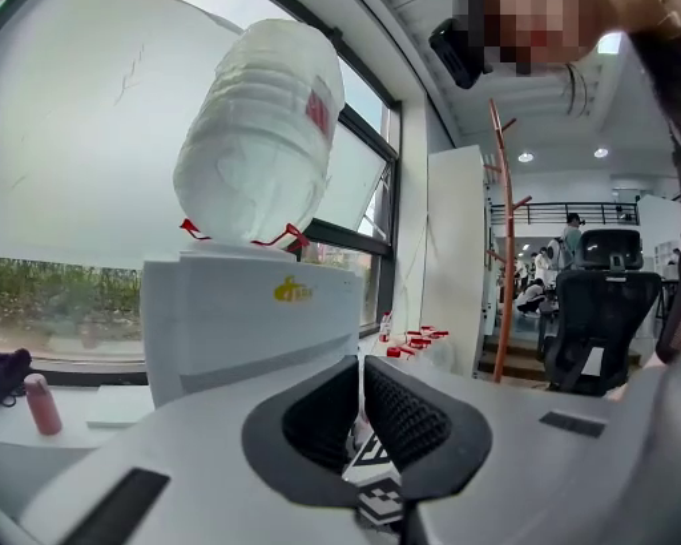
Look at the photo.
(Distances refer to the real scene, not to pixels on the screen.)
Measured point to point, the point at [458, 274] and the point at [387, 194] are 3 feet apart.
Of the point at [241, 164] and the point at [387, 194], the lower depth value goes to the point at [241, 164].
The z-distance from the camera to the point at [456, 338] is 4 feet.
